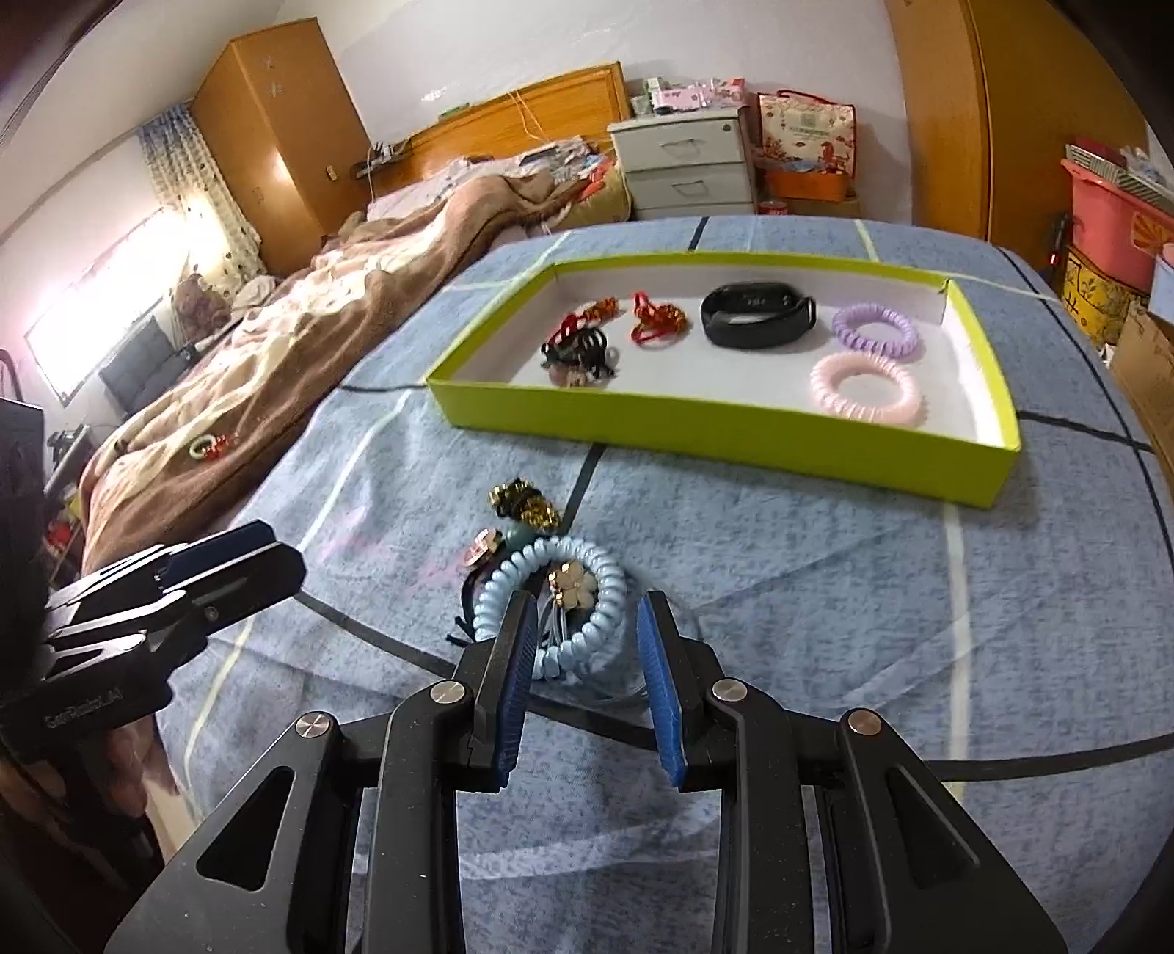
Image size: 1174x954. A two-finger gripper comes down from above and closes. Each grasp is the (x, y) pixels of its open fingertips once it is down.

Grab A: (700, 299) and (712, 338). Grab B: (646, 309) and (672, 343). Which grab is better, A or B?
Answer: B

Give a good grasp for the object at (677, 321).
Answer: [[629, 309], [686, 343]]

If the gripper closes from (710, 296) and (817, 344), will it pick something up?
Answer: Yes

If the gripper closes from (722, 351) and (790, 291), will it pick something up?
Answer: No

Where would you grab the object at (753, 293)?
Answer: [[695, 309], [826, 335]]

